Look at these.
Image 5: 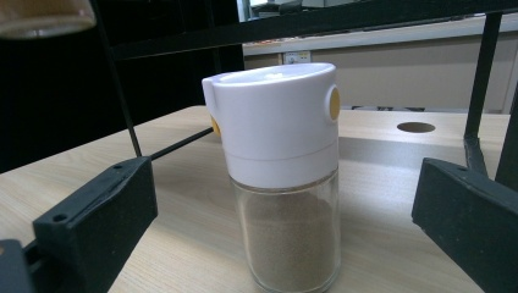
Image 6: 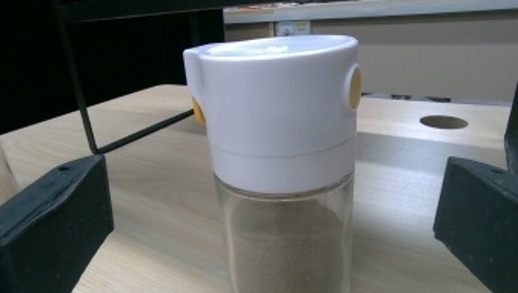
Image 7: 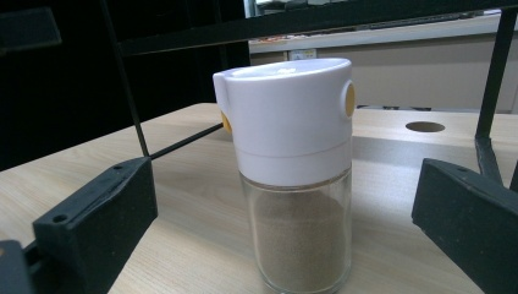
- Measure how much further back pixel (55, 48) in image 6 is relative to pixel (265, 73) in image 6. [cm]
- 111.6 cm
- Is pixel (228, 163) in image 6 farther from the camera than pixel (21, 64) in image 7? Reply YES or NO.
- NO
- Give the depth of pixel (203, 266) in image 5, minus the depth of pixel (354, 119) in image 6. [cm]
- 6.7 cm
